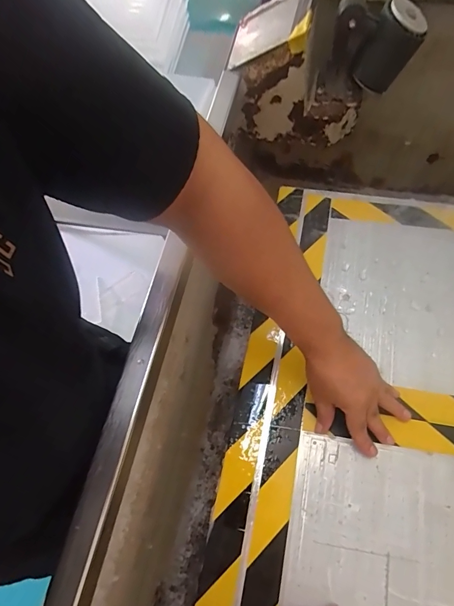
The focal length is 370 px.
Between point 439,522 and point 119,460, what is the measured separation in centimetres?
35.0

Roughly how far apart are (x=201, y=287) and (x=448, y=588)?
48.0cm

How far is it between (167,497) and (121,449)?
0.250m

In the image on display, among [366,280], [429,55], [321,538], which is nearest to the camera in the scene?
[321,538]

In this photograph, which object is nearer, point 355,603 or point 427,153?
point 355,603

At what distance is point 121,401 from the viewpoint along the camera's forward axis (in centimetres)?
35.4

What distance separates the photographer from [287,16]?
56.8cm

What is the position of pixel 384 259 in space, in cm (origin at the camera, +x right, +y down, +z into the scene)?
(23.9, -6.2, 54.5)

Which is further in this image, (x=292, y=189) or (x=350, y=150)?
(x=350, y=150)

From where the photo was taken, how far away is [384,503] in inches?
15.14

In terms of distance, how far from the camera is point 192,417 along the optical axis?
1.978ft

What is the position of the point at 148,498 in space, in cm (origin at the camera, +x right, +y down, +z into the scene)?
(-10.0, 25.4, 46.2)

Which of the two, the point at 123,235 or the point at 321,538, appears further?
the point at 123,235

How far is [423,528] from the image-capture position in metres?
0.366

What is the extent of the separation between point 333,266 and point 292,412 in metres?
0.231

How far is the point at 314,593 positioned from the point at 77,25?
528 mm

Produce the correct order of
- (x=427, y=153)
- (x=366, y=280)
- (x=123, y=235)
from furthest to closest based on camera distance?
(x=123, y=235)
(x=427, y=153)
(x=366, y=280)

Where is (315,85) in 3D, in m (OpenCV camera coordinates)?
(0.145, -0.341, 0.621)

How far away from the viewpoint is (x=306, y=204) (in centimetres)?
62.0

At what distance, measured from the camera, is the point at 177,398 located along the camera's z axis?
21.34 inches

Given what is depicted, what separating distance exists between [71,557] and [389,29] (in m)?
0.711

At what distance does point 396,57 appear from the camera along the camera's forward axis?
524mm

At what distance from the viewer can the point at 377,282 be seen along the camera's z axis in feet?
1.719
